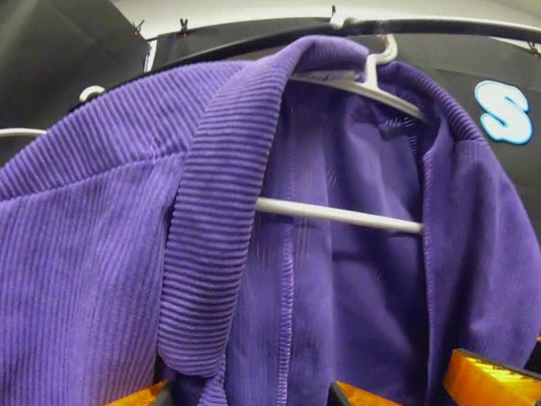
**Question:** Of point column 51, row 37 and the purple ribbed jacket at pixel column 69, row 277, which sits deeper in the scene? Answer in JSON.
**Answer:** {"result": "point column 51, row 37"}

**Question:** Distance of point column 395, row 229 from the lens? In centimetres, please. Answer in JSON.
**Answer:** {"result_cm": 17.5}

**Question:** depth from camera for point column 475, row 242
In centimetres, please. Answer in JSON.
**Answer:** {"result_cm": 16.5}

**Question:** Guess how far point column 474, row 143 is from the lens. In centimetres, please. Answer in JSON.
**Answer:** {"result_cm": 16.7}

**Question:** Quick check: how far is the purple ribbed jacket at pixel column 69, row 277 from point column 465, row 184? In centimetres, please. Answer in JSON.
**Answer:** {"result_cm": 21.7}

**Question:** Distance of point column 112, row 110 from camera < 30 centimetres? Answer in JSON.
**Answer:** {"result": true}

